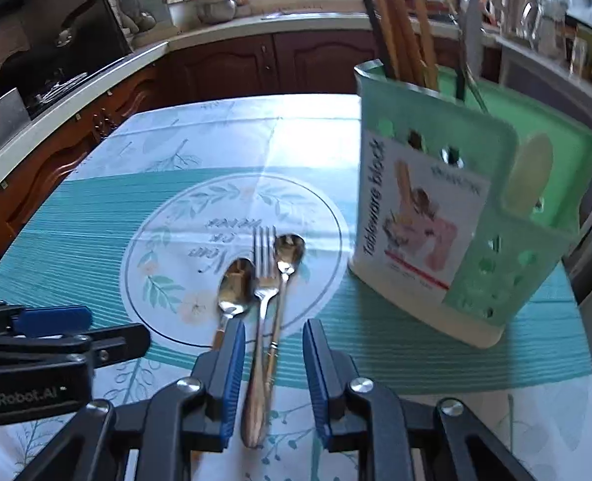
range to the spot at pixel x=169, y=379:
16 cm
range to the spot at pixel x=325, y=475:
12 cm
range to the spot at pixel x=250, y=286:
20 cm
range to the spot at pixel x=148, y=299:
21 cm
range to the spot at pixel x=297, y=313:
19 cm
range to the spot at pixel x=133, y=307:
20 cm
